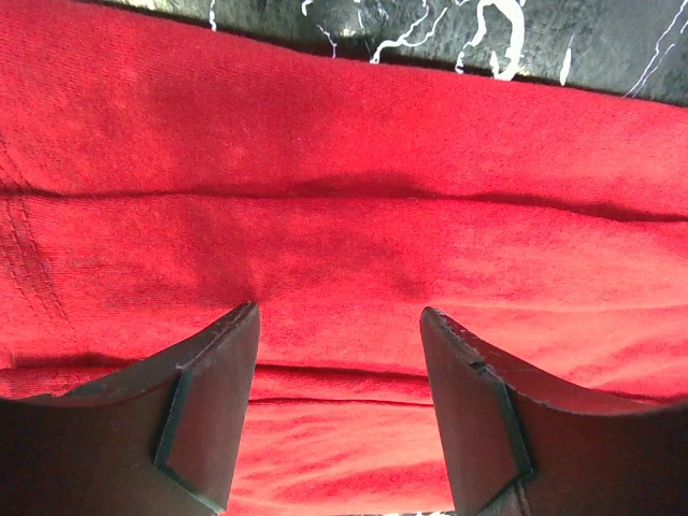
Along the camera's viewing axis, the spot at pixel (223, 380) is 4 inches out.
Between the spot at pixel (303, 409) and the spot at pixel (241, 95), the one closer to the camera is the spot at pixel (241, 95).
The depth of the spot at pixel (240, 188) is 5 inches.
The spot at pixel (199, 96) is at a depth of 4 inches.
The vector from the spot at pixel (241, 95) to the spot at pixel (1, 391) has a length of 6 inches.
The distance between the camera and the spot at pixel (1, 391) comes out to 6 inches.
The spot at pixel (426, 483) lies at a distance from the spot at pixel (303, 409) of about 4 inches.
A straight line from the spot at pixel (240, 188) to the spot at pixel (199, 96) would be 1 inch long.
